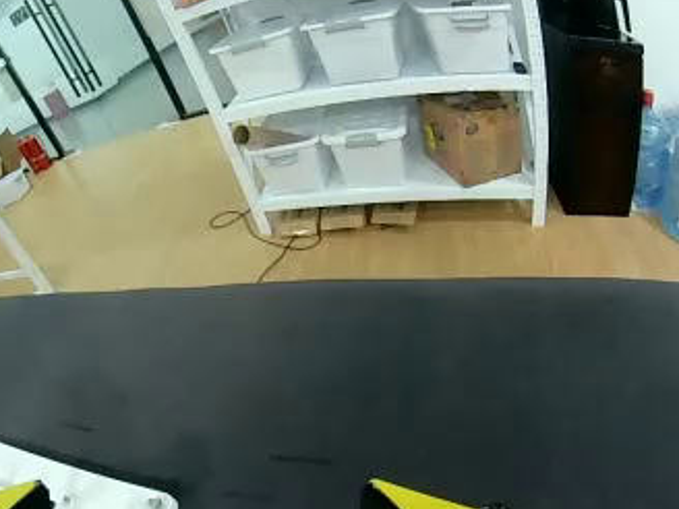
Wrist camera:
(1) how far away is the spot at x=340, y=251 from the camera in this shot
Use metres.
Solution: 1.54 m
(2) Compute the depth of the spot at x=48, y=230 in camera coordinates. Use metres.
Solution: 2.26 m
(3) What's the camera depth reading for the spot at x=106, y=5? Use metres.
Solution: 2.44 m
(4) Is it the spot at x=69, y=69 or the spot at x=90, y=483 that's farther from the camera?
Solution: the spot at x=69, y=69
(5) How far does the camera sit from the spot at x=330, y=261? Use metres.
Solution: 1.51 m
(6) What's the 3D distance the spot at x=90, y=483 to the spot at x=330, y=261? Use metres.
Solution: 1.26 m
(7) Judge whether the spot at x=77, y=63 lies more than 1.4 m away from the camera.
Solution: yes
